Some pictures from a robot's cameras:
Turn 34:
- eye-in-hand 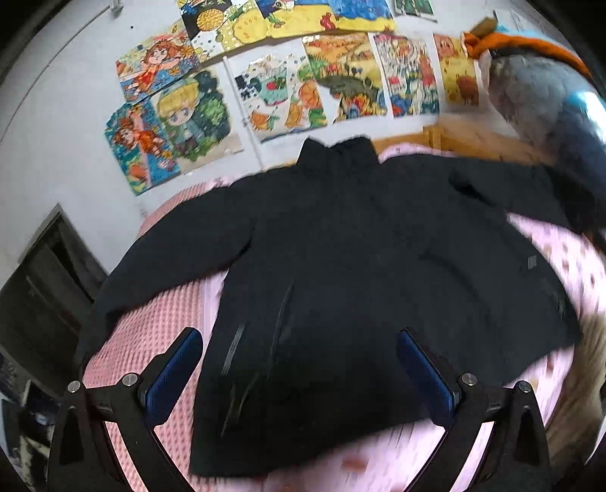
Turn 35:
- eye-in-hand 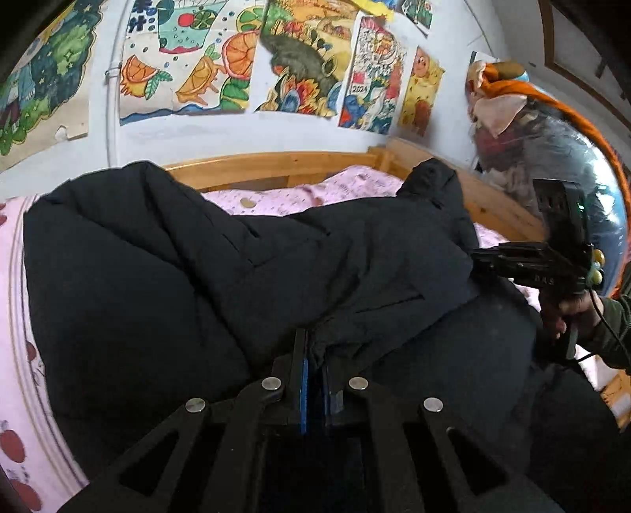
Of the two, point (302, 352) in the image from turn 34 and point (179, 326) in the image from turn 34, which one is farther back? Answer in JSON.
{"value": "point (179, 326) in the image from turn 34"}
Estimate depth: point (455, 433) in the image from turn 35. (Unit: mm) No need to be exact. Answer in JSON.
{"value_mm": 49}
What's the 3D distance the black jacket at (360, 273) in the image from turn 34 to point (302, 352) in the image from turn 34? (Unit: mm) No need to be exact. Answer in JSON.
{"value_mm": 127}
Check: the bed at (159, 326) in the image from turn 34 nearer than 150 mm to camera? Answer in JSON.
{"value": false}
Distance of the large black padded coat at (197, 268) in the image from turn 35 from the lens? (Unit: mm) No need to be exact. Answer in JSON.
{"value_mm": 122}
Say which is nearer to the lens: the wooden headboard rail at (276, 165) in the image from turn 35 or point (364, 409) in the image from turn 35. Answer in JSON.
{"value": "point (364, 409) in the image from turn 35"}
